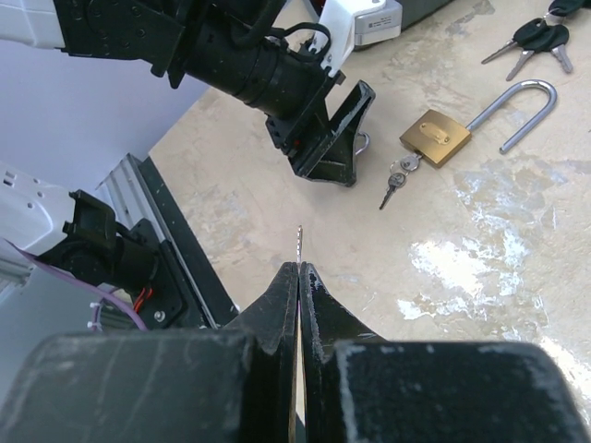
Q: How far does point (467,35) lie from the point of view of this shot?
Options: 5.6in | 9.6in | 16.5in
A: 16.5in
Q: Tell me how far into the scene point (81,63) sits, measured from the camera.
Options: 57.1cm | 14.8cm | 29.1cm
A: 57.1cm
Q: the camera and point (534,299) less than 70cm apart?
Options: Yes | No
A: Yes
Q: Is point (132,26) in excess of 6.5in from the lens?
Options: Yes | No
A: Yes
